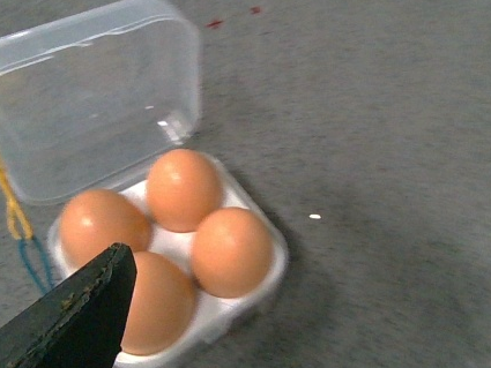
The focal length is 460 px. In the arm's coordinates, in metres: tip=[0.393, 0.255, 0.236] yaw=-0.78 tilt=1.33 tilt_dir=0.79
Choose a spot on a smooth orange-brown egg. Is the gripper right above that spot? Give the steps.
Smooth orange-brown egg: at (101, 218)
Going straight down, the gripper lands: below the picture
Error right in the picture ≈ -0.087 m
Error up in the picture ≈ 0.078 m
Picture right, in the arm's axes = (cos(yaw), sin(yaw)) = (cos(-0.78), sin(-0.78)) = (0.711, -0.703)
Picture up, in the arm's axes = (-sin(yaw), cos(yaw)) = (0.703, 0.711)
Move = error right × picture right + error up × picture up = -0.087 × (0.711, -0.703) + 0.078 × (0.703, 0.711) = (-0.007, 0.117) m
Goal = tip + move = (0.393, 0.255) + (-0.007, 0.117) = (0.386, 0.372) m
Distance to move = √((-0.007)² + 0.117²) = 0.117 m
Lined up (within 0.02 m)? 0.117 ≥ 0.02, so no
